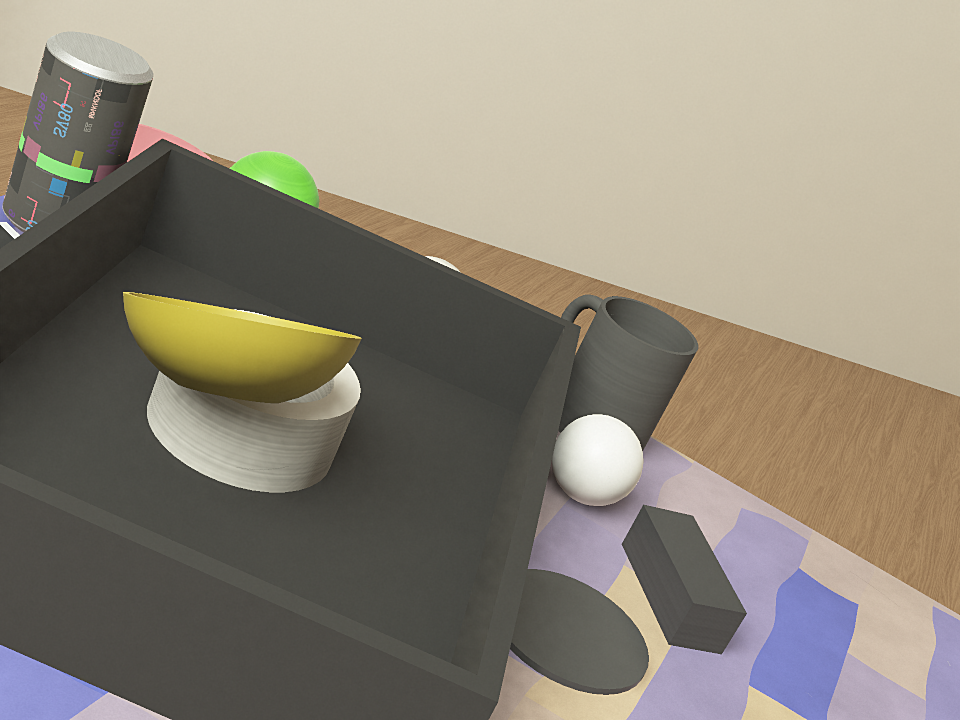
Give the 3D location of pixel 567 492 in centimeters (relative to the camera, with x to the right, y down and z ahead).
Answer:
(5.4, 8.2, 84.7)

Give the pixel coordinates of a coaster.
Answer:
[577, 636]

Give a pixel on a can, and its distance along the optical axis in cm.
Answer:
[75, 123], 83.4 cm

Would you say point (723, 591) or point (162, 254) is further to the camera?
point (162, 254)

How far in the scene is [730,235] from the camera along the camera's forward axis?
3.839m

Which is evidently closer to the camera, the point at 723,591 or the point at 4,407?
the point at 4,407

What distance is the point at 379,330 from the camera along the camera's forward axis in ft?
3.000

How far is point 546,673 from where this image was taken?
2.272 feet

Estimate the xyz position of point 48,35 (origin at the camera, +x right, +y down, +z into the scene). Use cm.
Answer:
(-103.9, -78.1, 330.6)

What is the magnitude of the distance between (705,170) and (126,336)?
3.073 m

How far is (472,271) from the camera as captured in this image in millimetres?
3534

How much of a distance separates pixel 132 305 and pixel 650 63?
3060 millimetres

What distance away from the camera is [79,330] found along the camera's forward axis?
31.25 inches

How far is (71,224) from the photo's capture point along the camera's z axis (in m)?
0.749

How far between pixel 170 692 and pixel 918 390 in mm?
3846

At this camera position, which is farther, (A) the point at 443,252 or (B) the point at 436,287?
(A) the point at 443,252

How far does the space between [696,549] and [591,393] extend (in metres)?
0.150

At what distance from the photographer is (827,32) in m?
3.578

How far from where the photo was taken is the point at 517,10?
11.270 feet
